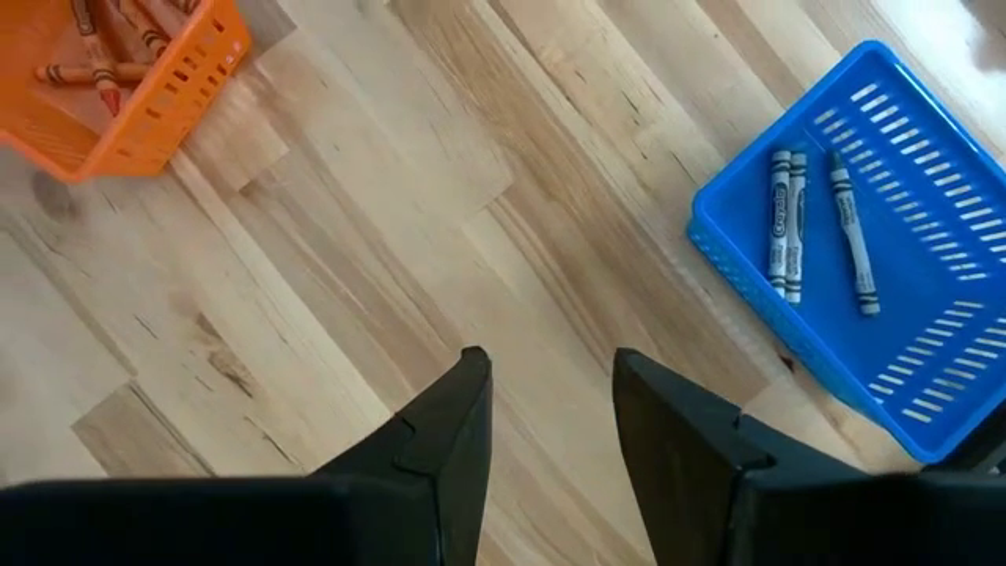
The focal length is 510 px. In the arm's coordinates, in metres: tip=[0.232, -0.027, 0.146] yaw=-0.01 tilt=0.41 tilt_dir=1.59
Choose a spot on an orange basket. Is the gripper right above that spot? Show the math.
Orange basket: pixel (131, 147)
Where the gripper would land: (537, 334)
Offset right in the image ~ -0.180 m
Offset up in the image ~ 0.083 m
Image right, in the arm's axes = (cos(yaw), sin(yaw)) = (cos(-0.01), sin(-0.01)) = (1.000, -0.010)
Image up, in the arm's axes = (-sin(yaw), cos(yaw)) = (0.010, 1.000)
Move = offset right * image right + offset up * image up = -0.180 * (1.000, -0.010) + 0.083 * (0.010, 1.000) = (-0.179, 0.085) m
Target = tip + move = (0.232, -0.027) + (-0.179, 0.085) = (0.053, 0.058) m
Distance to move = sqrt((-0.179)**2 + 0.085**2) = 0.198 m
Lined up (within 0.02 m)? 0.198 >= 0.02, so no
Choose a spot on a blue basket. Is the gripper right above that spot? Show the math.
Blue basket: pixel (909, 362)
Where the gripper would land: (537, 334)
Offset right in the image ~ 0.191 m
Offset up in the image ~ -0.014 m
Image right, in the arm's axes = (cos(yaw), sin(yaw)) = (cos(-0.01), sin(-0.01)) = (1.000, -0.010)
Image up, in the arm's axes = (-sin(yaw), cos(yaw)) = (0.010, 1.000)
Move = offset right * image right + offset up * image up = 0.191 * (1.000, -0.010) + (-0.014) * (0.010, 1.000) = (0.191, -0.016) m
Target = tip + move = (0.232, -0.027) + (0.191, -0.016) = (0.423, -0.043) m
Distance to move = sqrt(0.191**2 + (-0.016)**2) = 0.192 m
Lined up (within 0.02 m)? 0.192 >= 0.02, so no
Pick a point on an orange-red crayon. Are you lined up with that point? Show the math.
Orange-red crayon: pixel (102, 68)
Where the gripper would land: (537, 334)
Offset right in the image ~ -0.216 m
Offset up in the image ~ 0.131 m
Image right, in the arm's axes = (cos(yaw), sin(yaw)) = (cos(-0.01), sin(-0.01)) = (1.000, -0.010)
Image up, in the arm's axes = (-sin(yaw), cos(yaw)) = (0.010, 1.000)
Move = offset right * image right + offset up * image up = -0.216 * (1.000, -0.010) + 0.131 * (0.010, 1.000) = (-0.215, 0.133) m
Target = tip + move = (0.232, -0.027) + (-0.215, 0.133) = (0.017, 0.106) m
Distance to move = sqrt((-0.215)**2 + 0.133**2) = 0.253 m
Lined up (within 0.02 m)? 0.253 >= 0.02, so no
